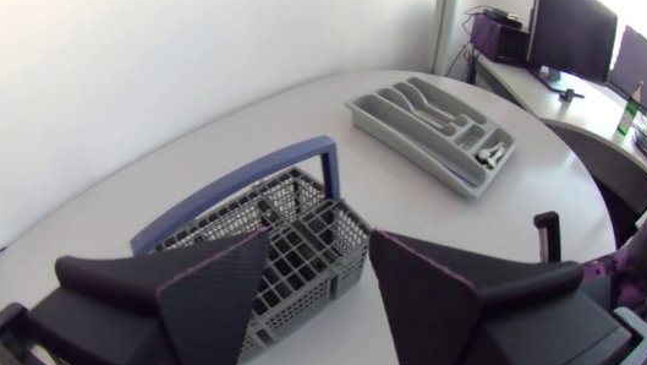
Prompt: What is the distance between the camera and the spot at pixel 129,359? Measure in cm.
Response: I'd say 2.8 centimetres.

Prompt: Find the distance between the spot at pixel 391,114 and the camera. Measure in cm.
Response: Somewhere near 62.3 centimetres.

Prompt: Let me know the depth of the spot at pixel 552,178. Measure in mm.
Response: Estimated at 515 millimetres.

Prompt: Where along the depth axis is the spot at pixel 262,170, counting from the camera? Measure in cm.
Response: The depth is 22.3 centimetres.

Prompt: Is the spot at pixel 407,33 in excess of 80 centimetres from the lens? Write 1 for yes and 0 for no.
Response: 1

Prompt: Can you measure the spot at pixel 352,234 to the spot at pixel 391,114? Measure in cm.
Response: ~40.0 centimetres

